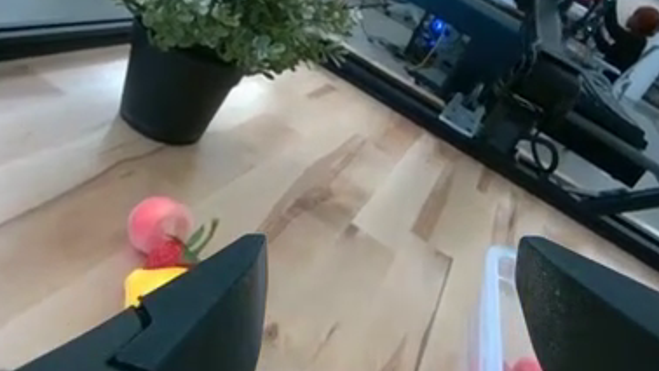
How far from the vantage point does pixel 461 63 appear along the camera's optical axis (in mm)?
1014

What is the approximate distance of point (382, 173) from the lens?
583mm

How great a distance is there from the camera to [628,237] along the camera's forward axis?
2.358 feet

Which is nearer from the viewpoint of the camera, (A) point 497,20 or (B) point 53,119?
(B) point 53,119

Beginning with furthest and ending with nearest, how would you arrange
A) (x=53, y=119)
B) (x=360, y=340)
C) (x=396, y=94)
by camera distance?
(x=396, y=94) > (x=53, y=119) > (x=360, y=340)

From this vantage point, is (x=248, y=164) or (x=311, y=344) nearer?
(x=311, y=344)

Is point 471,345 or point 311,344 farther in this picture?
point 471,345

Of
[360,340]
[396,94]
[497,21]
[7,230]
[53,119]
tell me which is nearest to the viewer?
[7,230]

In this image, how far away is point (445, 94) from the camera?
2.820 feet

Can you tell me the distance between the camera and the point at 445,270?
479 mm

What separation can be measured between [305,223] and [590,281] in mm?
366

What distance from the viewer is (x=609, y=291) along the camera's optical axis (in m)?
0.079

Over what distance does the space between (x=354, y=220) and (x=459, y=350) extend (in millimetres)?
139

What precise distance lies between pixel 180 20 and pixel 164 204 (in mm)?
114

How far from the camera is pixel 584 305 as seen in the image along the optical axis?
0.082 meters

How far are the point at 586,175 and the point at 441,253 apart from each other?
1.353ft

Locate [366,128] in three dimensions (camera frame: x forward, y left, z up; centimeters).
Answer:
(66.9, -4.5, 6.9)

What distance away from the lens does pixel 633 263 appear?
0.698 m

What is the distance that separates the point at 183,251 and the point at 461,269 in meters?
0.266

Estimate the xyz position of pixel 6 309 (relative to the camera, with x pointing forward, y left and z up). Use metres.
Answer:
(0.275, 0.155, -0.059)

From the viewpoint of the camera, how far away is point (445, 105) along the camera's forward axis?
2.693ft

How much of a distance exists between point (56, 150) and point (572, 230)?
1.902ft

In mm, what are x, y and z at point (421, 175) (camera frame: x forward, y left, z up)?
(623, -102, 12)
